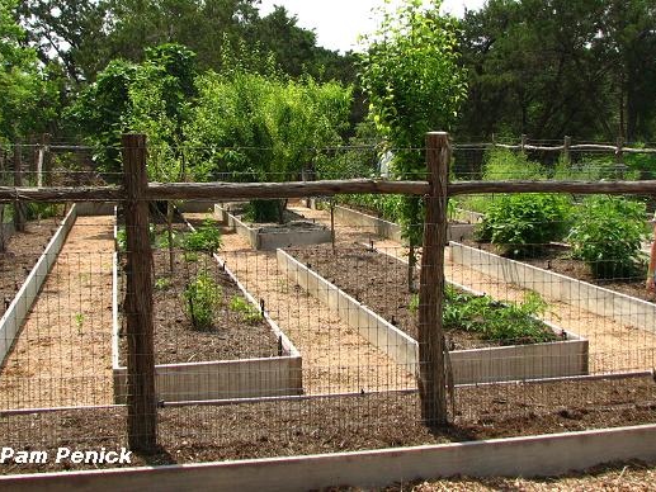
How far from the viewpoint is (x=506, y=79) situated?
32355mm

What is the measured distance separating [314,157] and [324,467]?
14220 mm

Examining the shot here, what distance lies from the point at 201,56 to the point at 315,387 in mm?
32515

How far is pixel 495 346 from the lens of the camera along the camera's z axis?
24.4 ft

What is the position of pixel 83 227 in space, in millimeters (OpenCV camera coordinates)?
(-5787, -435, 19288)

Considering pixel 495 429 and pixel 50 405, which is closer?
pixel 495 429

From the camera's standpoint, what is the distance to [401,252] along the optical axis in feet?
45.8

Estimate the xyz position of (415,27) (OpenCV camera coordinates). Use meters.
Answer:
(1.08, -2.70, 10.07)

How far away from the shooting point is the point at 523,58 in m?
32.8

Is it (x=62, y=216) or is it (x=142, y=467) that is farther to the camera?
(x=62, y=216)

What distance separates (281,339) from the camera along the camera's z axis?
23.8 feet

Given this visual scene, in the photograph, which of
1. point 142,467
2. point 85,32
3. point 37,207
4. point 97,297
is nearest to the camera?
point 142,467

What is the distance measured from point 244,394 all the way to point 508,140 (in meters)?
27.2

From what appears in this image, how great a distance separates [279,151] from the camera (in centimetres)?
1744

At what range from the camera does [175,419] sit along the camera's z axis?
5.56m

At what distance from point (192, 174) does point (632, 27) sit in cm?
2463

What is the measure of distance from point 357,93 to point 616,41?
14022 millimetres

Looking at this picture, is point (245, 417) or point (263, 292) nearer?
point (245, 417)

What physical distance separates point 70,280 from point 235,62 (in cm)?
1109

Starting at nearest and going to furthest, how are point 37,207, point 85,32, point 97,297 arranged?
point 97,297, point 37,207, point 85,32

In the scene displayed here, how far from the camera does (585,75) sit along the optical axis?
32.8 m

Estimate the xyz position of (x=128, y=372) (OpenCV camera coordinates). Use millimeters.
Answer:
(-1259, 798, 5158)

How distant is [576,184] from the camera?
19.4 ft
